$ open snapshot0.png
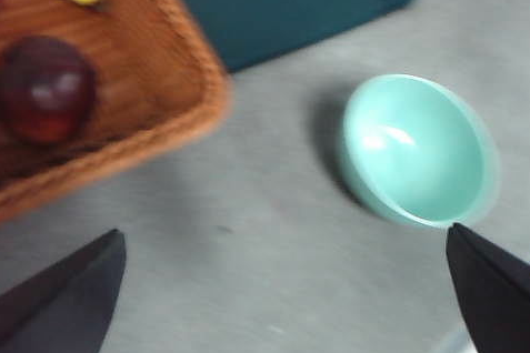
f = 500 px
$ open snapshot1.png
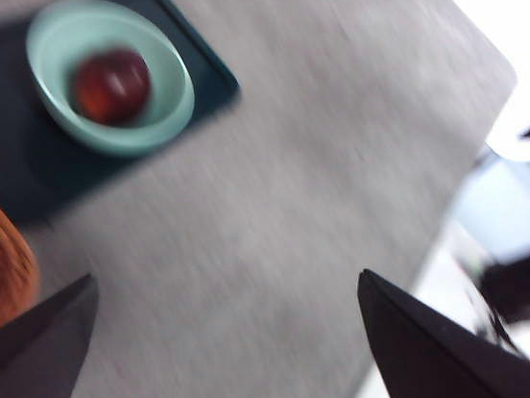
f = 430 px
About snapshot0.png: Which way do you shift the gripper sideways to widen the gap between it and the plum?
Right.
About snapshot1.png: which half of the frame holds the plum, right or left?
Left.
